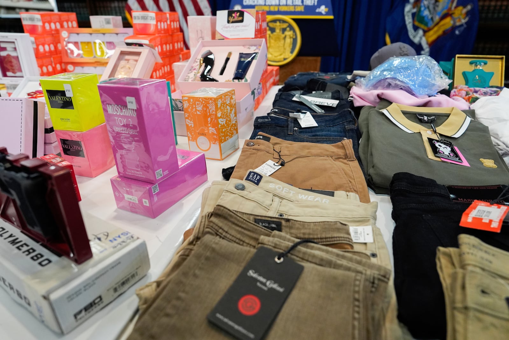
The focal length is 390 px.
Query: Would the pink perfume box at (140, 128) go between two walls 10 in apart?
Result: yes
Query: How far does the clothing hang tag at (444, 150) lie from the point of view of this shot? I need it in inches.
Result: approx. 32.1 in
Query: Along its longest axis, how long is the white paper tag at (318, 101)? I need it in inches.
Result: approx. 4.8 in
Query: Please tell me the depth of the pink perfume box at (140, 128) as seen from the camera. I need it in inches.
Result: approx. 25.0 in
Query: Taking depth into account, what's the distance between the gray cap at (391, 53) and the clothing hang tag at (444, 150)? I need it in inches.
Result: approx. 22.8 in
